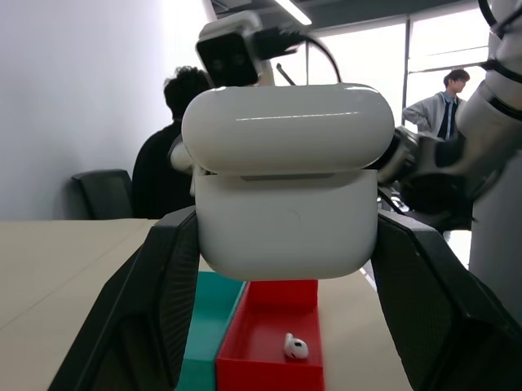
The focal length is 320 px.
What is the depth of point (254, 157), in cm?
7.9
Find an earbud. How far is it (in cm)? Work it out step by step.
Pixel: (296, 349)
Edges: (284, 346), (307, 346)
Size in pixels = 307 - 284 = 23 px
Real size: about 2.2 cm
Distance from the camera = focal length * real size / size in pixels = 320 * 2.2 / 23 = 30.6 cm
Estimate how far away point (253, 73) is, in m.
0.255
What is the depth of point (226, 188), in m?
0.088
